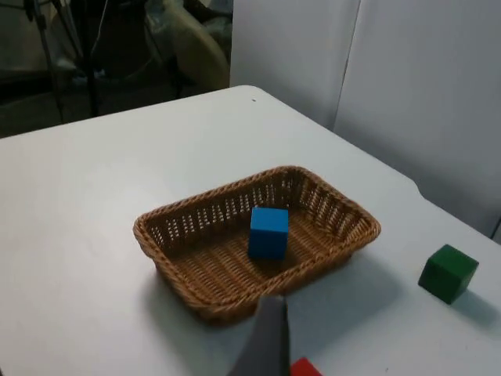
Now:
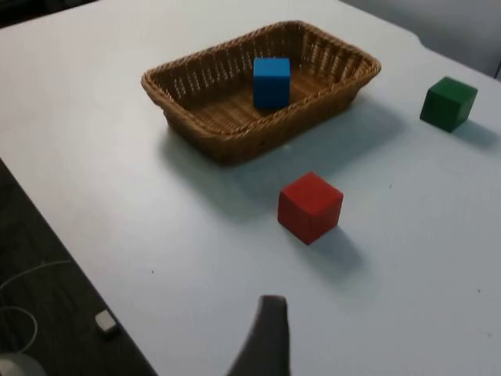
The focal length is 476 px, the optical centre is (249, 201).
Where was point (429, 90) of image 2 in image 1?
[429, 259]
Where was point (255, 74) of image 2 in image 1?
[252, 227]
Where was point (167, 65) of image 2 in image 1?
[163, 209]
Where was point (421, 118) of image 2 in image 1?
[419, 284]
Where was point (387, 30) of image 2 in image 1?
[385, 174]
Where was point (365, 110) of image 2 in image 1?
[363, 266]
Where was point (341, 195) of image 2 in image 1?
out of view
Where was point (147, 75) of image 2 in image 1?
[141, 221]
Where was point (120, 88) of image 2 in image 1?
[111, 220]
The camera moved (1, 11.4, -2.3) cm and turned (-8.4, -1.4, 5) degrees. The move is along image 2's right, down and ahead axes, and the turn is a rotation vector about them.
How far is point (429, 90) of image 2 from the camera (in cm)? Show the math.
Same point in image 1: (429, 259)
Lens distortion: small
With the camera's turn undone = (429, 259) rotated by (8.4, 1.4, -5) degrees = (443, 173)
Disparity in y = 173 - 90 = 83 px
Pixels from centre = 173 - 201 = -28 px
Depth = (focal length × move down - pixels from centre × move ahead) / disparity = (476 × 11.4 - (-28) × (-2.3)) / 83 = (5426.4 - 64.4) / 83 = 5362 / 83 = 64.6 cm
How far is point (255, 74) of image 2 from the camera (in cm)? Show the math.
Same point in image 1: (252, 227)
Lens distortion: small
With the camera's turn undone = (252, 227) rotated by (8.4, 1.4, -5) degrees = (263, 156)
Disparity in y = 156 - 74 = 82 px
Pixels from centre = 156 - 201 = -45 px
Depth = (focal length × move down - pixels from centre × move ahead) / disparity = (476 × 11.4 - (-45) × (-2.3)) / 82 = (5426.4 - 103.5) / 82 = 5322.9 / 82 = 64.9 cm
